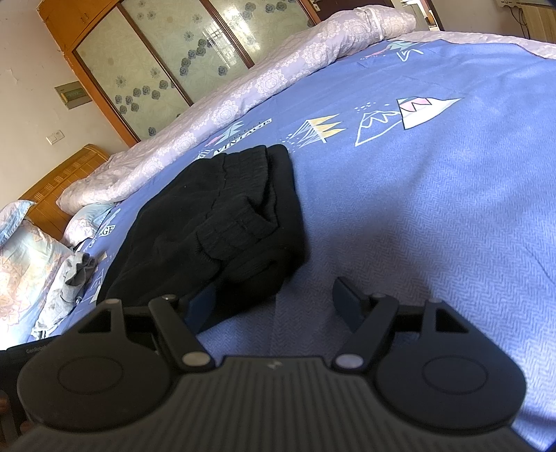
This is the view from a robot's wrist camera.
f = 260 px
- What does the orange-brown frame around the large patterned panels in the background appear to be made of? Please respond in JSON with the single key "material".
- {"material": "wood"}
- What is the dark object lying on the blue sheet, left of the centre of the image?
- A folded piece of black cloth.
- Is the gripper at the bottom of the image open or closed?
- The gripper is open.
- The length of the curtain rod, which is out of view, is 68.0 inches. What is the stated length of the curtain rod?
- The stated length of the curtain rod is 68.0 inches.
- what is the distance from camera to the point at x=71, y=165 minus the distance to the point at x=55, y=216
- About 0.23 m further away.
